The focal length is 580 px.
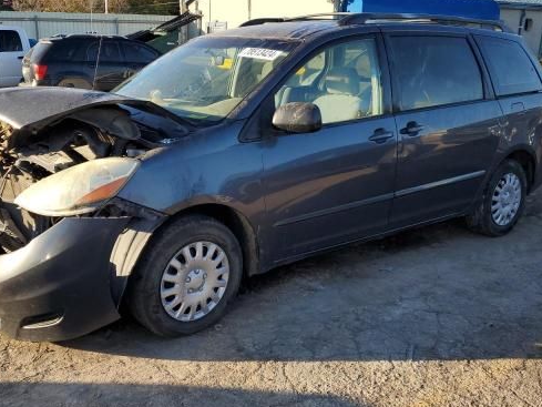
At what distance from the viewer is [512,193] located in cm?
544

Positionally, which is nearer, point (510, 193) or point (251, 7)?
point (510, 193)

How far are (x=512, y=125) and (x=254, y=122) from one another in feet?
9.02

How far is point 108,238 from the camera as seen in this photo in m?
2.98

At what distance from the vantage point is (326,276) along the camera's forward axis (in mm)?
4379

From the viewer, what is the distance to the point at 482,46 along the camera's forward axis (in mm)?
5119

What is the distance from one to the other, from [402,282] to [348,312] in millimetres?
704

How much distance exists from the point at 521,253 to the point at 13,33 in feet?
46.0

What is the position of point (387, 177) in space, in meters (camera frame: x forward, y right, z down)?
(4.26, 0.84, -0.19)

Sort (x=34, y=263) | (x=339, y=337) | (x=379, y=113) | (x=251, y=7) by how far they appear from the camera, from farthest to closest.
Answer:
(x=251, y=7)
(x=379, y=113)
(x=339, y=337)
(x=34, y=263)

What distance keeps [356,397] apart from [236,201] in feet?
4.15

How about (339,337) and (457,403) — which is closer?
(457,403)

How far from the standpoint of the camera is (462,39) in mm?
4983

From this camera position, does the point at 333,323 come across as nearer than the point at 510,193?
Yes

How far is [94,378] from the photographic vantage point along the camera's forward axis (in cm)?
301

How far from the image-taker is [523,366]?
10.9 ft

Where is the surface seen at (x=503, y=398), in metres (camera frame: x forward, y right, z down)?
(3.02, 1.17, 0.98)

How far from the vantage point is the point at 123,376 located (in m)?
3.04

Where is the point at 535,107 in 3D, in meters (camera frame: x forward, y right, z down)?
(5.45, 2.43, -0.89)

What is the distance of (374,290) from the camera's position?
13.7 feet

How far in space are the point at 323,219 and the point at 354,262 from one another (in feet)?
2.86

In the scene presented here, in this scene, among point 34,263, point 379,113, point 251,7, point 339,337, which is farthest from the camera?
point 251,7

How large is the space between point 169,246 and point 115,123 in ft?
2.42
